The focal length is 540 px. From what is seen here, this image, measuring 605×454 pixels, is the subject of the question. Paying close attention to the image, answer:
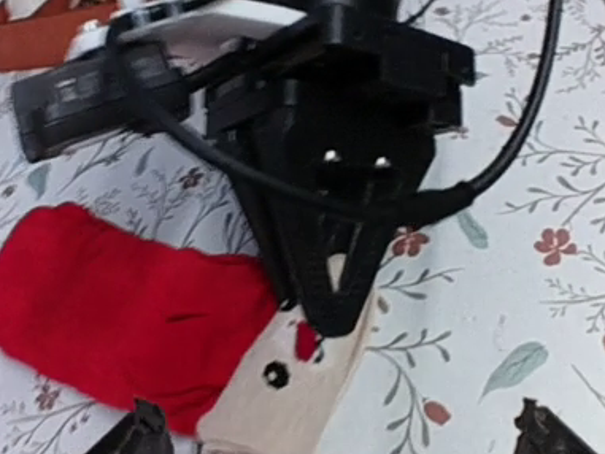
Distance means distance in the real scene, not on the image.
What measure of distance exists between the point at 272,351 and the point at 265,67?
96 millimetres

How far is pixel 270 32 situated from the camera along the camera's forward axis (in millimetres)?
168

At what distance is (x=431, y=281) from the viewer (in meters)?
0.214

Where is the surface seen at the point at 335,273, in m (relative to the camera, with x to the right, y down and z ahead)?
(0.012, 0.017, 0.192)

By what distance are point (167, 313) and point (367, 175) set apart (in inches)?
4.00

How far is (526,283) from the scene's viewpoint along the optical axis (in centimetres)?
20.2

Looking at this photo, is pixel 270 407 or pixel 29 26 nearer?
pixel 270 407

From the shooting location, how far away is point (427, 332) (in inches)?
7.91

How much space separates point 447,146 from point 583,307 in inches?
4.17

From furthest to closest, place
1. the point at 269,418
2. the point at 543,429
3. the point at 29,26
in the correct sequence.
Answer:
1. the point at 29,26
2. the point at 269,418
3. the point at 543,429

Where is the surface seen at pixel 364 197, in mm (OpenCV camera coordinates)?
(22, -11, 195)

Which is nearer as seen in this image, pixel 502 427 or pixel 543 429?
pixel 543 429

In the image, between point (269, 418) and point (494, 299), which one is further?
point (494, 299)

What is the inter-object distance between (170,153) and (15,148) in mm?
140

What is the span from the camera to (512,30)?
0.993ft

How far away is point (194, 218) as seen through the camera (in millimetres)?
266

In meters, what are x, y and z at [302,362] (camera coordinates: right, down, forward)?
(0.000, 0.045, 0.177)

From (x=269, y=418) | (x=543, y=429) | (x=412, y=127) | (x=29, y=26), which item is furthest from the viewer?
(x=29, y=26)

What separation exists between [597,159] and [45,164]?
32.3 cm

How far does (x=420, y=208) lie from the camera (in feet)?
0.421

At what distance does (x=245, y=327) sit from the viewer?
0.676 ft

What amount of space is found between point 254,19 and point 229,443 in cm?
13.0

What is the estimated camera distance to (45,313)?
23.5 centimetres
